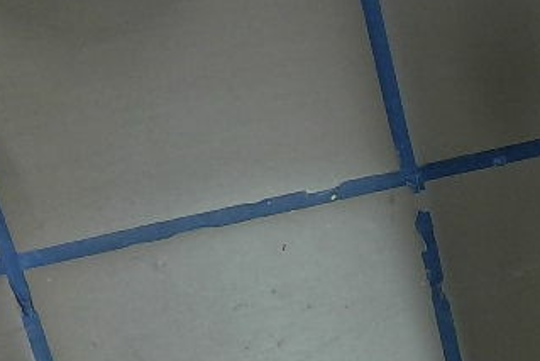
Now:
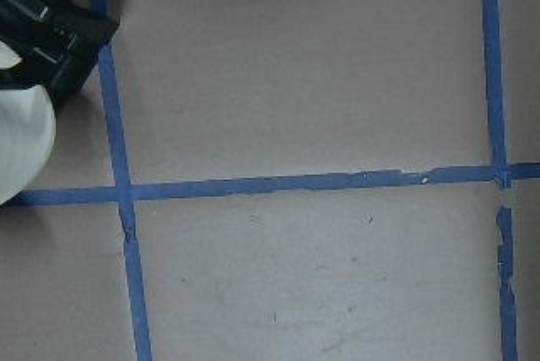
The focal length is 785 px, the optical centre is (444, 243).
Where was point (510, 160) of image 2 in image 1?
[419, 161]
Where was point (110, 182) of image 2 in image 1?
out of view
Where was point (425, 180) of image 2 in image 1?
[334, 197]
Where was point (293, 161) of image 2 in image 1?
[189, 200]
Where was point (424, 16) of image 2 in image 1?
[301, 24]
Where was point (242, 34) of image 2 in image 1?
[108, 73]
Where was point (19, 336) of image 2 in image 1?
out of view
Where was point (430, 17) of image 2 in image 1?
[308, 24]
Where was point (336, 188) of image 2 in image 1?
[240, 221]
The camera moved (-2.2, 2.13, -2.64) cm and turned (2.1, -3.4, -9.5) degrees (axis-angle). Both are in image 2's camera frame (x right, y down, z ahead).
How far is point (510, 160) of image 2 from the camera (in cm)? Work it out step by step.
Same point in image 1: (419, 161)
Lens distortion: small
Corrected for the turn = (419, 161) rotated by (-2.1, 3.4, 9.5) degrees = (477, 191)
Shift in x = 477 - 510 = -33 px
Pixels from centre = 477 - 444 = 33 px
Depth = (focal length * move right - pixels from centre * move ahead) / shift = (785 * (-2.2) - 33 * (-2.64)) / (-33) = (-1727 - (-87.12)) / (-33) = -1639.88 / (-33) = 49.7 cm
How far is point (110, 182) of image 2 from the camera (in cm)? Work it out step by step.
Same point in image 1: out of view, so can't triangulate
Estimated depth ≈ 49.9 cm
